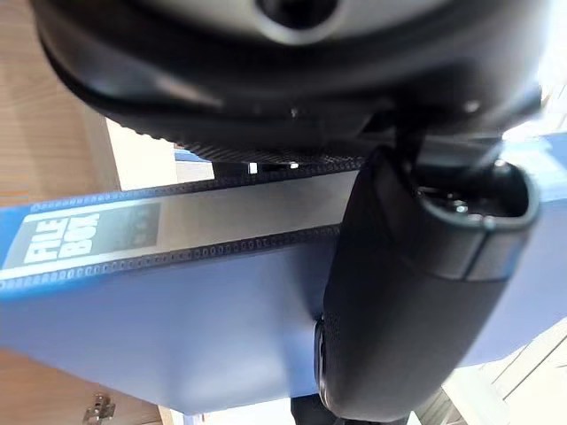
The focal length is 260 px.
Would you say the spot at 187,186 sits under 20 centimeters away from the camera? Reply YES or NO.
YES

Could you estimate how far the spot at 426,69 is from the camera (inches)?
about 1.7 inches

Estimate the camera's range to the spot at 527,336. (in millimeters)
about 154 millimeters

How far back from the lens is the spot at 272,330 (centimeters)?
about 10.6 centimeters

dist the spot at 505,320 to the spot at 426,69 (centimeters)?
about 14.1 centimeters

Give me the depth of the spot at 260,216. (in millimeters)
about 76 millimeters

